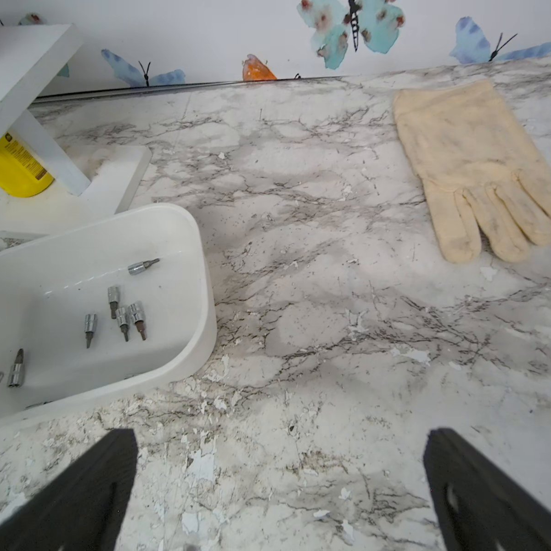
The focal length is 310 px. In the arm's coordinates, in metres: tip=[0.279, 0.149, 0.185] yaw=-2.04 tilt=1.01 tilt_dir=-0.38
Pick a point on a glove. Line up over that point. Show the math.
Glove: at (473, 167)
Spot straight below the gripper: (305, 462)
Offset right in the picture ≈ 0.195 m
Offset up in the picture ≈ 0.261 m
Picture right, in the arm's axes = (cos(yaw), sin(yaw)) = (cos(-2.04), sin(-2.04)) = (-0.452, -0.892)
Picture up, in the arm's axes = (-sin(yaw), cos(yaw)) = (0.892, -0.452)
Move = offset right × picture right + offset up × picture up = 0.195 × (-0.452, -0.892) + 0.261 × (0.892, -0.452) = (0.145, -0.292) m
Target = tip + move = (0.279, 0.149) + (0.145, -0.292) = (0.424, -0.143) m
Length of the move = √(0.145² + (-0.292)²) = 0.326 m
Lined up to begin with (within 0.02 m)? 0.326 ≥ 0.02, so no
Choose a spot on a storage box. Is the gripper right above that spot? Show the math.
Storage box: at (44, 305)
Spot straight below the gripper: (305, 462)
Offset right in the picture ≈ -0.287 m
Offset up in the picture ≈ 0.141 m
Picture right, in the arm's axes = (cos(yaw), sin(yaw)) = (cos(-2.04), sin(-2.04)) = (-0.452, -0.892)
Picture up, in the arm's axes = (-sin(yaw), cos(yaw)) = (0.892, -0.452)
Move = offset right × picture right + offset up × picture up = -0.287 × (-0.452, -0.892) + 0.141 × (0.892, -0.452) = (0.255, 0.192) m
Target = tip + move = (0.279, 0.149) + (0.255, 0.192) = (0.534, 0.341) m
Length of the move = √(0.255² + 0.192²) = 0.319 m
Lined up (within 0.02 m)? 0.319 ≥ 0.02, so no
